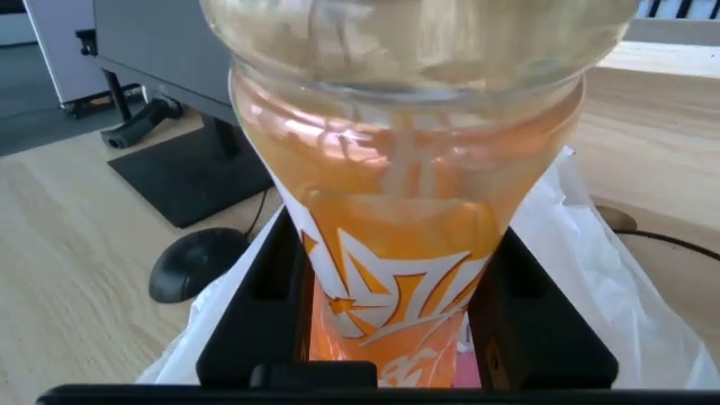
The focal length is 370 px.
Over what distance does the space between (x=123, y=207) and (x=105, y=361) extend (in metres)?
0.22

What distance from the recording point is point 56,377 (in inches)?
9.84

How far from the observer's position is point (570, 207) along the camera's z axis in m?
0.20

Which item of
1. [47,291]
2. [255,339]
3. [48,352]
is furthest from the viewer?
[47,291]

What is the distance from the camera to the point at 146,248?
35.8cm

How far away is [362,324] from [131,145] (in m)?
0.60

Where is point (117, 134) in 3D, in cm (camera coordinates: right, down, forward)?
(-36.2, -10.8, 55.4)

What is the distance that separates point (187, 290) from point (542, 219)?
265 mm

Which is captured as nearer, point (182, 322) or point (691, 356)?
point (691, 356)

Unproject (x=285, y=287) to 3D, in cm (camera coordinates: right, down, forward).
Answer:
(-1.7, 1.9, 8.5)

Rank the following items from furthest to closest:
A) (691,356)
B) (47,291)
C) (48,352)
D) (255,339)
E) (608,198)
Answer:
(608,198)
(47,291)
(48,352)
(691,356)
(255,339)

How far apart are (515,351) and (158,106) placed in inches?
26.76

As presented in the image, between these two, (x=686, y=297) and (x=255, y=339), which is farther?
(x=686, y=297)

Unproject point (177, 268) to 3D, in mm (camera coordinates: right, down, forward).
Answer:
(-146, 51, 300)

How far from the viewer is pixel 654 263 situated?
30.4 cm

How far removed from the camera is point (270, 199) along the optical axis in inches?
16.37

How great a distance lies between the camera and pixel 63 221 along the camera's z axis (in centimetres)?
40.8

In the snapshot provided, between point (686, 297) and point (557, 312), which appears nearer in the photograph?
point (557, 312)

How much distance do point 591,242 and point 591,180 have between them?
0.760 ft

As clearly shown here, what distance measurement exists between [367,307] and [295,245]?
0.96 inches

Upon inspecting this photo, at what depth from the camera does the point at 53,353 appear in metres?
0.27

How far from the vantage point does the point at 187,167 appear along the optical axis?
0.47 metres

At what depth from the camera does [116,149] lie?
1.841ft
